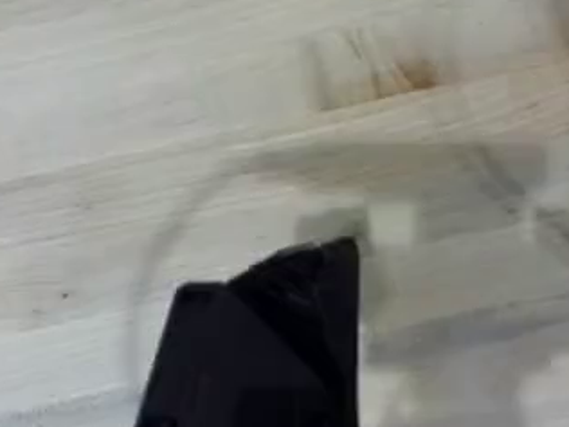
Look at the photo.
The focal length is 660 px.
Would you say point (x=415, y=168) lies more than 20 cm from where the camera is? Answer yes or no.
yes
Give the depth of point (x=209, y=182) relative to the camera. In centimetres, please.
In camera coordinates, point (x=209, y=182) has a depth of 40.7 cm.
Find the depth of point (x=494, y=119). In centimetres, please.
Looking through the camera, point (x=494, y=119) is about 38.4 cm away.
What distance separates point (x=74, y=328) from the camera (centimetres)?
Seen from the camera, point (x=74, y=328) lies at a depth of 42.0 cm.
